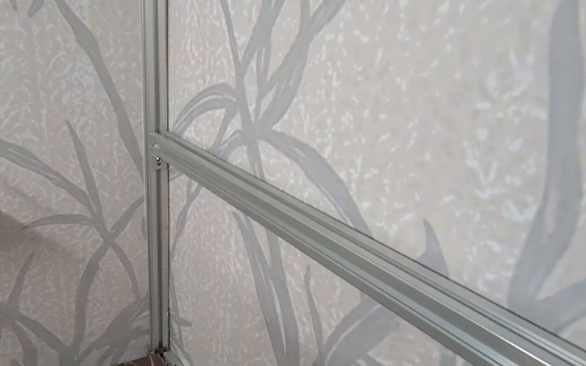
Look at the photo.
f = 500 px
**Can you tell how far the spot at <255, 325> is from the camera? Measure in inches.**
About 27.3 inches.

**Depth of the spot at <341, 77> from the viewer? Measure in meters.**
About 0.528 meters.

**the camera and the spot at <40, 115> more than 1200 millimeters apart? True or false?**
False.

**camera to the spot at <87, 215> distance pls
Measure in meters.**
About 0.822 meters.

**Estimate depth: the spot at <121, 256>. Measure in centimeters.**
About 88.3 centimeters.

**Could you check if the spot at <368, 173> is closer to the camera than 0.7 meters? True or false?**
True.

